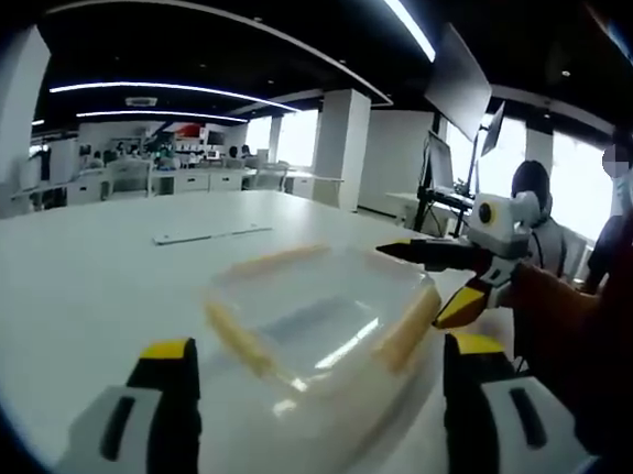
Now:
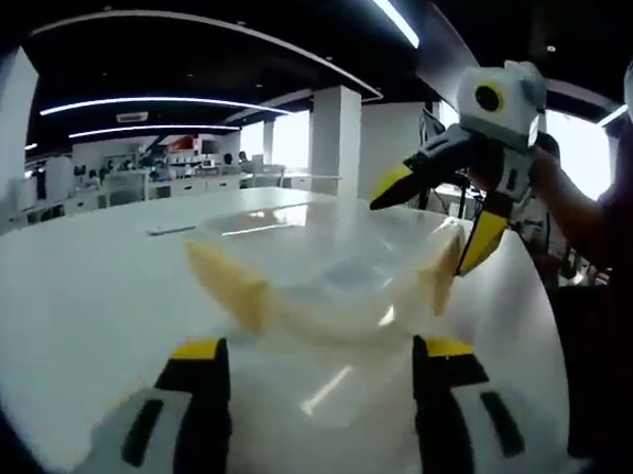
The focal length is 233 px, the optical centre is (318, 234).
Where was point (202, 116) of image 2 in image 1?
[210, 106]
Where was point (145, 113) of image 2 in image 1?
[154, 99]
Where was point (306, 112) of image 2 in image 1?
[315, 112]
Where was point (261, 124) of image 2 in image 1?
[269, 119]
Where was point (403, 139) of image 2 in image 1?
[408, 146]
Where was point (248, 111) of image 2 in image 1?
[257, 105]
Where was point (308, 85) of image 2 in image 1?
[319, 85]
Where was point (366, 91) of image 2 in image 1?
[376, 97]
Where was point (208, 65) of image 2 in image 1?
[221, 57]
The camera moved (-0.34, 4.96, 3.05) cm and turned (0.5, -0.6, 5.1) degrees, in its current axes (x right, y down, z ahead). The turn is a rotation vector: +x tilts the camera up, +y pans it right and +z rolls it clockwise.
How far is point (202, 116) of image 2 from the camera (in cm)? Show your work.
Same point in image 1: (210, 106)
Lens distortion: too large to triangulate
Depth by eye ≈ 549.5 cm
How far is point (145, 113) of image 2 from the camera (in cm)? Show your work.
Same point in image 1: (154, 99)
Lens distortion: too large to triangulate
Depth by eye ≈ 454.5 cm
